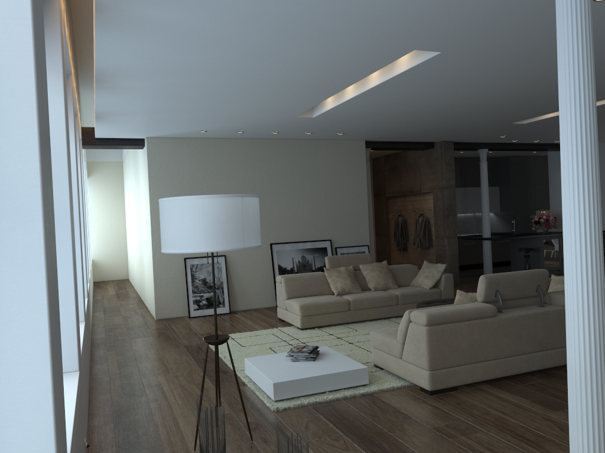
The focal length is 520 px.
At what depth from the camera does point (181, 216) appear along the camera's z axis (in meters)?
3.39

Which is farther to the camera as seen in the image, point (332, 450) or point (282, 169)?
point (282, 169)

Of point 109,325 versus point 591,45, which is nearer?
point 591,45

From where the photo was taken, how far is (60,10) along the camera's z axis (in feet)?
10.6

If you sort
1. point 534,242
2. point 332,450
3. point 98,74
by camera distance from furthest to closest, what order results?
point 534,242, point 98,74, point 332,450

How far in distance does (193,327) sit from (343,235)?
3406 millimetres

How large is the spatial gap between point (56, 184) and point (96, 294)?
9977mm

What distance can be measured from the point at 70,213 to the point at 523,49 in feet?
13.4

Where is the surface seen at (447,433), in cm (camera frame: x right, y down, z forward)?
(101, 145, 365)

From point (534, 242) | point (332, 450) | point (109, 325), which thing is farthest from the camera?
point (534, 242)

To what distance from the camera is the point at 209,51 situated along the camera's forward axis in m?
4.42

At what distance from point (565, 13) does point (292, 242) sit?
284 inches

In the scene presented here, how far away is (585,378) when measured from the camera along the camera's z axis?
247 cm

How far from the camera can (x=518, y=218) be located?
14286 mm

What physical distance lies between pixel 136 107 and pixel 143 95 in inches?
24.2

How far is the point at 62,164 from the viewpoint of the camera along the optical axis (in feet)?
10.4

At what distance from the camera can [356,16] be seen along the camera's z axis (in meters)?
3.81

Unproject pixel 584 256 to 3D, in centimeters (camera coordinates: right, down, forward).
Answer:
(132, 14, 245)

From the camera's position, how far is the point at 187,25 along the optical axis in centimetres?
382

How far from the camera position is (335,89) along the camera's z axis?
5.94 metres

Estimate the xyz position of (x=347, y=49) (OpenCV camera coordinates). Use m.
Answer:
(0.39, -1.54, 4.56)

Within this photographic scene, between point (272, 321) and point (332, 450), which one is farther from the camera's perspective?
point (272, 321)

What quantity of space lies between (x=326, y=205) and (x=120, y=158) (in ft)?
27.3
